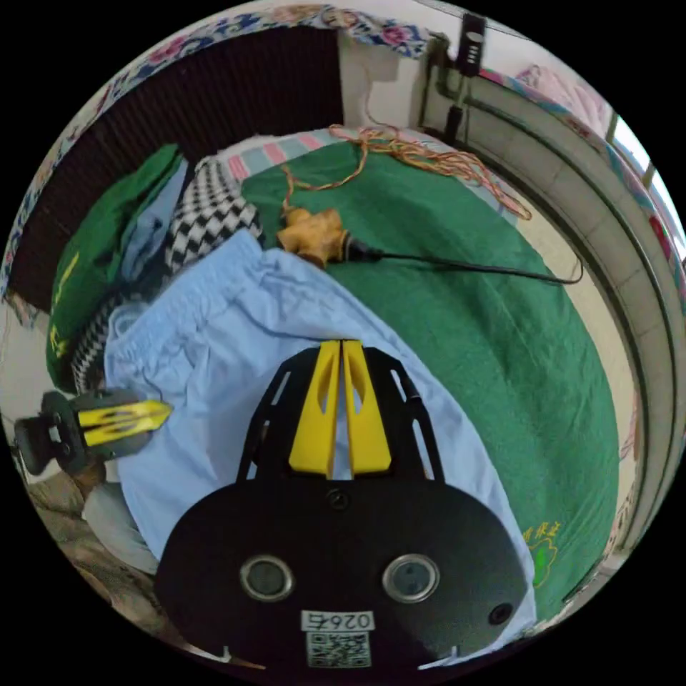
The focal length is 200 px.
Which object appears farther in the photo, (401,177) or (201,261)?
(401,177)

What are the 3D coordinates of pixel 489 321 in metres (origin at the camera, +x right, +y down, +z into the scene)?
(0.193, -0.036, 0.225)

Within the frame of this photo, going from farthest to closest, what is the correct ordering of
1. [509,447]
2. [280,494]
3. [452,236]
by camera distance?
[452,236] → [509,447] → [280,494]

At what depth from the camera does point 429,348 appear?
225 mm

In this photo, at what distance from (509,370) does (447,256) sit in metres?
0.178

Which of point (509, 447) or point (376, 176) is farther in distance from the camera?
point (376, 176)

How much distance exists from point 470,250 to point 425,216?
91mm

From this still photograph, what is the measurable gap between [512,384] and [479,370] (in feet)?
0.184

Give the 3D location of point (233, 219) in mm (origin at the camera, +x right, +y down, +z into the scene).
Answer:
(-147, -170, 210)

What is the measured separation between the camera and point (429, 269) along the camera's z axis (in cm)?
26.1

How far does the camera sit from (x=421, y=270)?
26.1cm

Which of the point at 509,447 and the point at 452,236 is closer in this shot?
the point at 509,447

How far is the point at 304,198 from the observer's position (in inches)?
12.85

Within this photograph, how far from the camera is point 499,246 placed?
0.244 m

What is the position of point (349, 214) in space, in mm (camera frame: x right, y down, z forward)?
(8, -232, 304)

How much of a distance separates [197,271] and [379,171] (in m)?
0.389

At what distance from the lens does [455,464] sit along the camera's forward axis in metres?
0.177

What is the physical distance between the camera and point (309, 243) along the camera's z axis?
252 mm

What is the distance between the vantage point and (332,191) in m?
0.333

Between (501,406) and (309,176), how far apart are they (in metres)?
0.542

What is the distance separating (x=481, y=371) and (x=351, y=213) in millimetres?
319

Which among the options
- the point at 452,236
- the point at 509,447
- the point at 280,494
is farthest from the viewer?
the point at 452,236

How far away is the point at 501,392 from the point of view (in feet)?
0.659
